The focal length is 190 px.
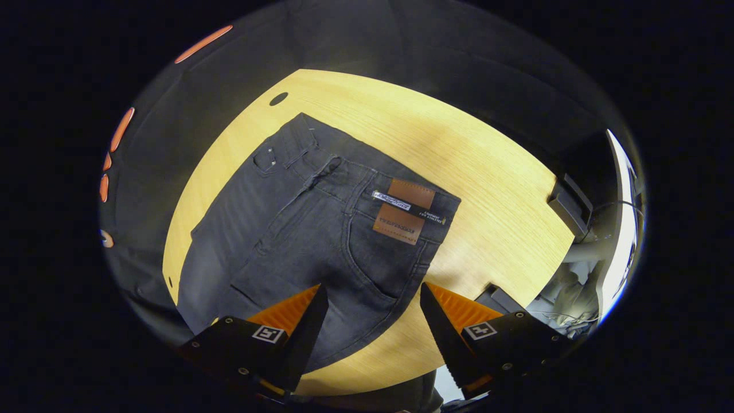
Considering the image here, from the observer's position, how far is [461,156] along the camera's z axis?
0.20m

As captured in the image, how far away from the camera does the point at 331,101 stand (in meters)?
0.29

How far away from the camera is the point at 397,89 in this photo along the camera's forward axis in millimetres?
265

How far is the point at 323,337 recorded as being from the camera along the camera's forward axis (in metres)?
0.16

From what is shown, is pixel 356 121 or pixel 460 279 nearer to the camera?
pixel 460 279

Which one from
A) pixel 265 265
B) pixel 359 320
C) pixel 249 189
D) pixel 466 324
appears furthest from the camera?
pixel 249 189

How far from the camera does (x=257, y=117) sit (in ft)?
1.14

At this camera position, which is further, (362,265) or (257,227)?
(257,227)

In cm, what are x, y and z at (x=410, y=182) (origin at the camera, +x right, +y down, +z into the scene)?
(4.8, -3.7, 20.3)

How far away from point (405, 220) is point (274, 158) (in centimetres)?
22.7

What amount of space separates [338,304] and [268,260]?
11.0 cm

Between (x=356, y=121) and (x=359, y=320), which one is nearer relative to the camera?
(x=359, y=320)

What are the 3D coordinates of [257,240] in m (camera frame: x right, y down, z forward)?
(-0.152, 0.046, 0.217)

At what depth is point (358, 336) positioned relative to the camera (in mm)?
156

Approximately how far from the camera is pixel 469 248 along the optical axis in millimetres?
173

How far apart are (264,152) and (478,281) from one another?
379mm

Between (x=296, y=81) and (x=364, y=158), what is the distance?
1.381ft

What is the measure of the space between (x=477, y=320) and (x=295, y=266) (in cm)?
18.9

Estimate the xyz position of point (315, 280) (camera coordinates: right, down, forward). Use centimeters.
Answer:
(-5.8, 8.7, 18.3)

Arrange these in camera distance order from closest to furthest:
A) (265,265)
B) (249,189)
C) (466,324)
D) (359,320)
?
(466,324)
(359,320)
(265,265)
(249,189)

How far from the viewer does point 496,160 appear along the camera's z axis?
0.627 feet

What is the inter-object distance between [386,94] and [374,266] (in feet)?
1.02

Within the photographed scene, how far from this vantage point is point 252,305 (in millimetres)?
182
